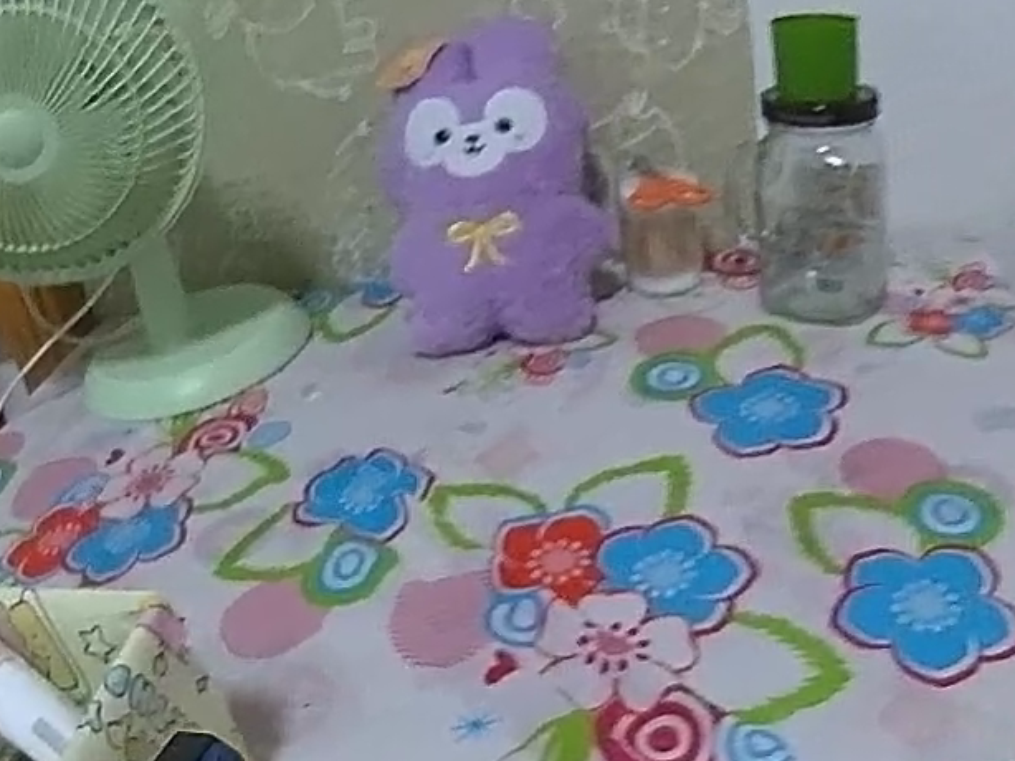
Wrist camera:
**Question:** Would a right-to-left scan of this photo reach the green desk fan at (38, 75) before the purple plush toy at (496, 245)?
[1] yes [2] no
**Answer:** 2

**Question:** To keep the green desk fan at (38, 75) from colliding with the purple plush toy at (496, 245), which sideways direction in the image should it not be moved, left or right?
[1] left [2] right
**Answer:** 2

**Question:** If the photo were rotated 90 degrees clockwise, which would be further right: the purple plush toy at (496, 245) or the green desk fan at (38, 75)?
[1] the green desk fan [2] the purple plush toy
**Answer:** 1

